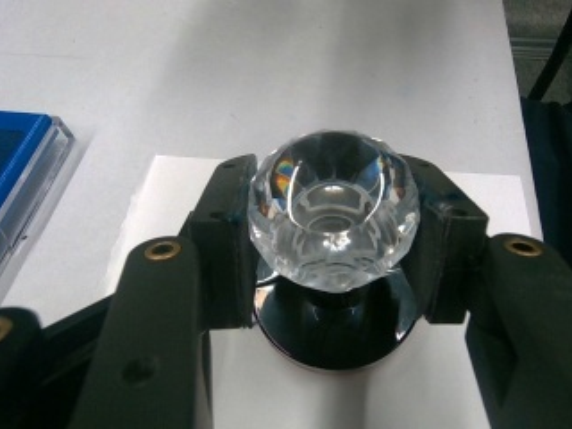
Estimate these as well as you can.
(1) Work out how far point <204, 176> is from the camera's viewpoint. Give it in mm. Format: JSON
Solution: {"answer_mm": 161}
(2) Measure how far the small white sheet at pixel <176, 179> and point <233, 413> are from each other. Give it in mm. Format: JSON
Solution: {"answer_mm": 91}
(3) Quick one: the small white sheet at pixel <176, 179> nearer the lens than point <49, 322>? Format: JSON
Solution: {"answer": false}
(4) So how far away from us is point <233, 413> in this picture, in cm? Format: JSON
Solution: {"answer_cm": 11.7}
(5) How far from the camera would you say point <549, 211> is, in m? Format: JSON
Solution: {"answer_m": 0.188}
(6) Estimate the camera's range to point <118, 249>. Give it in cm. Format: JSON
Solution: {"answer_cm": 14.8}
